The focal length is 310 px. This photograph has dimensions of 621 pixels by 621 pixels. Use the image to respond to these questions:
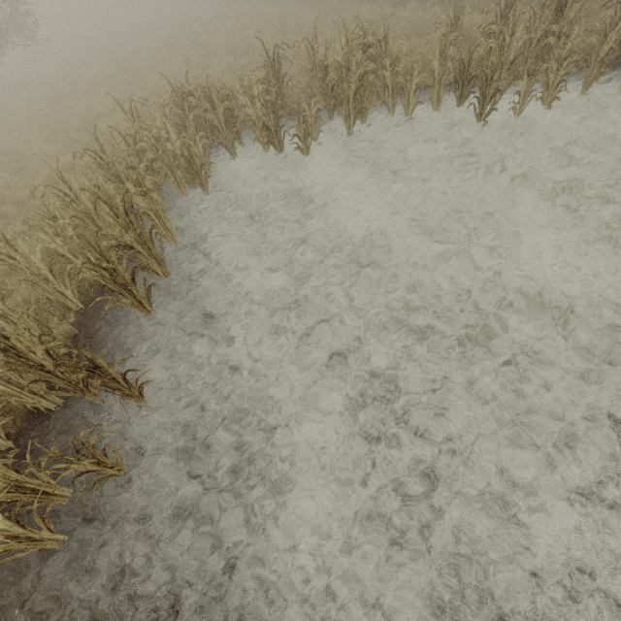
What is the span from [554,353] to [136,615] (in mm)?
5621

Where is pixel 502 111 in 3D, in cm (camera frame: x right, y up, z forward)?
(475, 494, 769)

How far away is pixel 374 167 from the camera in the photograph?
7.45 metres

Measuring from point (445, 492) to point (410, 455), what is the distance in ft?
1.57

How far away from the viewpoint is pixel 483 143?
7.16 m

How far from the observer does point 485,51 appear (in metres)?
7.29

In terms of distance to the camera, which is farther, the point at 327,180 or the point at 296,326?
the point at 327,180

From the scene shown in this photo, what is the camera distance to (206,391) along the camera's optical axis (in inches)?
178

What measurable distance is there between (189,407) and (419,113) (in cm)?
916

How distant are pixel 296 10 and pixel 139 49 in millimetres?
10452

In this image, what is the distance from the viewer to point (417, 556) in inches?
120

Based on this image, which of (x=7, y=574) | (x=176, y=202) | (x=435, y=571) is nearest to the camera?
(x=435, y=571)

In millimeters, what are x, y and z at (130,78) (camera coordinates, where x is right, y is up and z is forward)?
(-9012, 11636, 15547)

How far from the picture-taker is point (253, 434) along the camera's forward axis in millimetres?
4035

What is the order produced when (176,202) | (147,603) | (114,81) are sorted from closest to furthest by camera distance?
(147,603) → (176,202) → (114,81)

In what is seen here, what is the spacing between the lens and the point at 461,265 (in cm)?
524

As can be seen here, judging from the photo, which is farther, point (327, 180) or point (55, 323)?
point (327, 180)

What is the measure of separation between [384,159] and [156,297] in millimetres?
6062

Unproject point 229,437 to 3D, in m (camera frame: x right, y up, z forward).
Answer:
(-1.06, -1.65, 4.05)

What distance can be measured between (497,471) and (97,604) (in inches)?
174

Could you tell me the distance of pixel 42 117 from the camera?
48.7ft

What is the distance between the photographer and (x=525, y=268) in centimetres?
498
